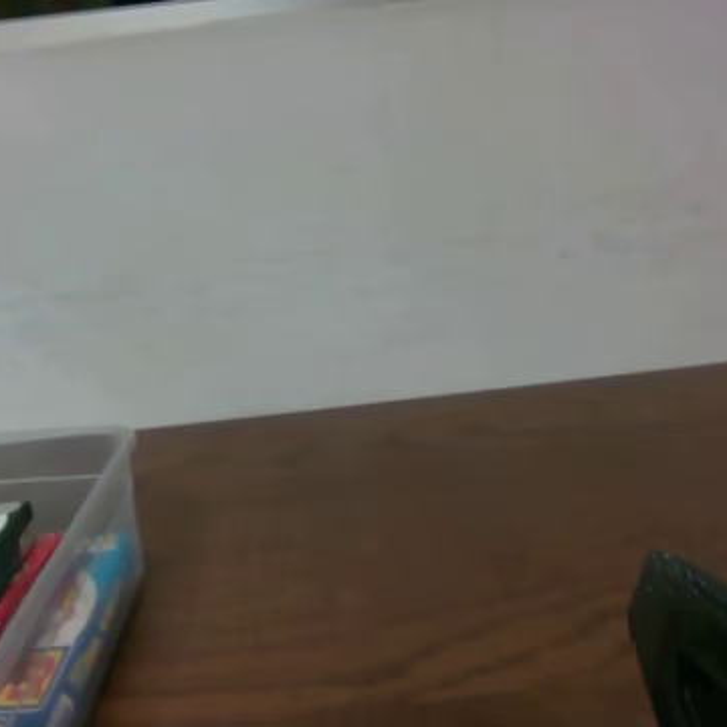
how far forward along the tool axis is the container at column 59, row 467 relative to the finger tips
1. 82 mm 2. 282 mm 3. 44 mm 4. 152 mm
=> 2
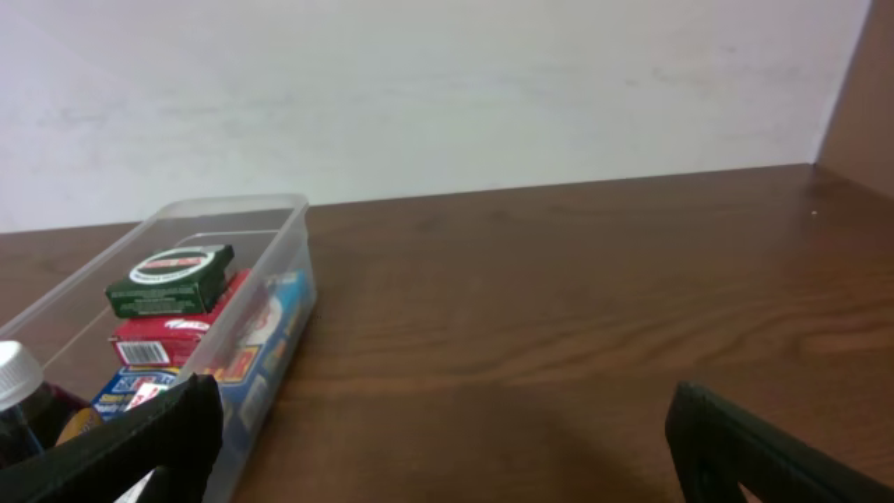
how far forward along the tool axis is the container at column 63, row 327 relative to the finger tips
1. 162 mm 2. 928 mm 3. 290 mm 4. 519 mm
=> 1
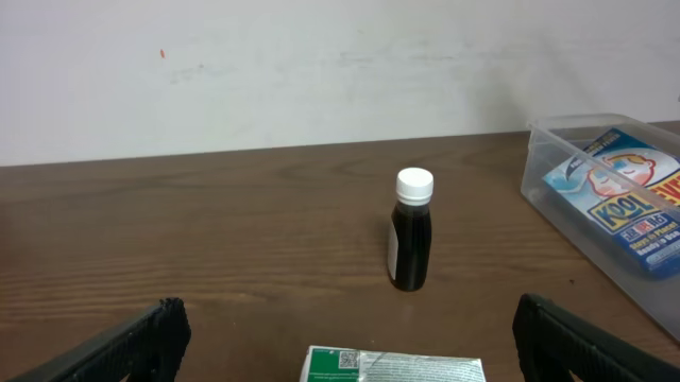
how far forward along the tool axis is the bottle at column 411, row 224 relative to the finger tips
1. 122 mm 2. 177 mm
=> 2
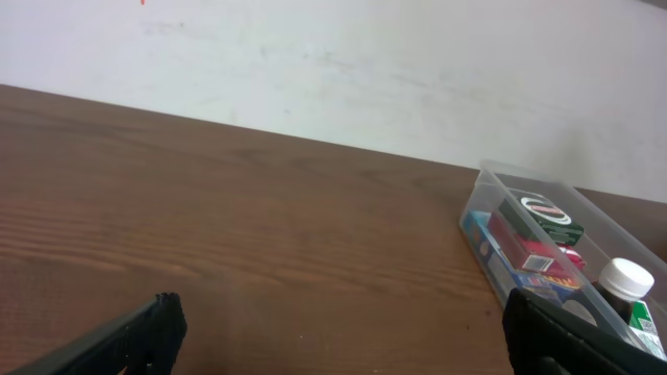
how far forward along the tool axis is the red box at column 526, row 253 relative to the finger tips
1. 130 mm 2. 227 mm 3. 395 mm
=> 2
